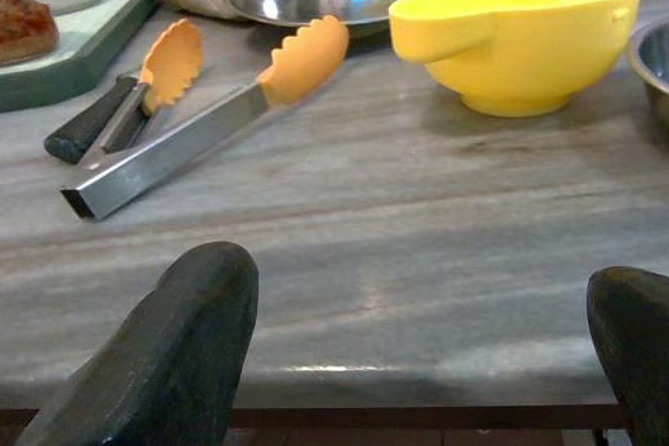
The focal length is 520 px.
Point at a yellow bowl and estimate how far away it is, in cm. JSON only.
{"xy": [522, 31], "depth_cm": 20.7}
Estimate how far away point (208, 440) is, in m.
0.07
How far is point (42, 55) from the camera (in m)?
0.35
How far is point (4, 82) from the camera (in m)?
0.32
